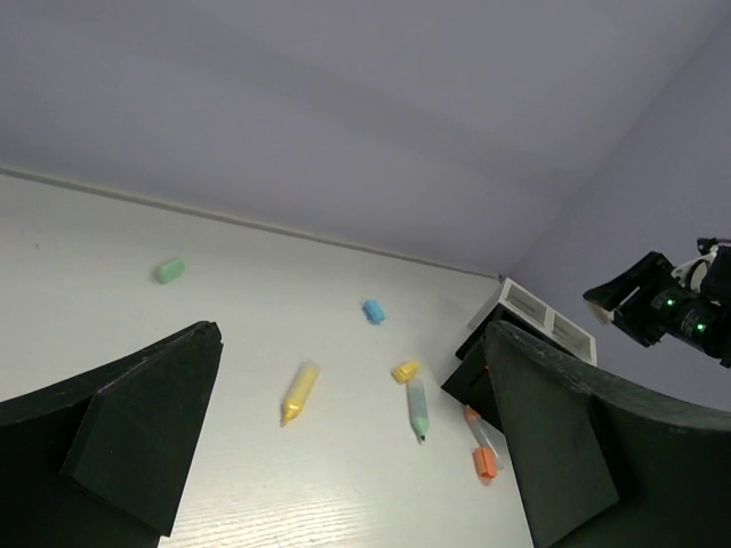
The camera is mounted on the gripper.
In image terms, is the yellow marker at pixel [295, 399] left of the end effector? yes
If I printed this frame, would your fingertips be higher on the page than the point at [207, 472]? Yes.
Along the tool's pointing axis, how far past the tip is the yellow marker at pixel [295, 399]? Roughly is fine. 6 inches along the approach axis.
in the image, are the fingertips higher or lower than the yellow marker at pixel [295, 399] In the image, the fingertips appear higher than the yellow marker at pixel [295, 399].
